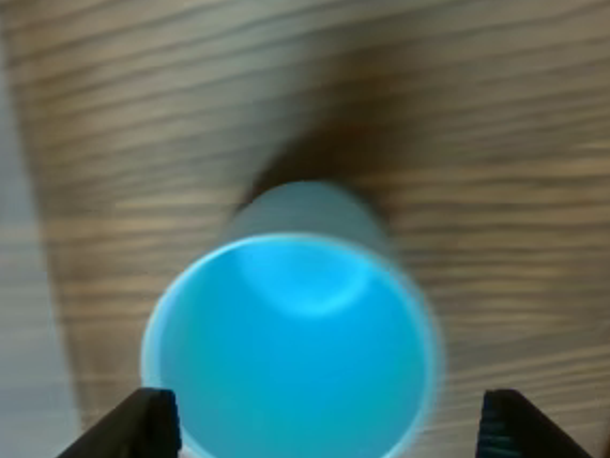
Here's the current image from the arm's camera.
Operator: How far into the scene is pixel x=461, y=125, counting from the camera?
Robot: about 24.4 centimeters
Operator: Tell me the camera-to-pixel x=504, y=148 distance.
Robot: about 24.6 centimeters
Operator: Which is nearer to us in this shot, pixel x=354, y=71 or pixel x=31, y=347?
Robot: pixel x=354, y=71
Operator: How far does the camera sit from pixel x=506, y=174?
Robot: about 24.9 centimeters
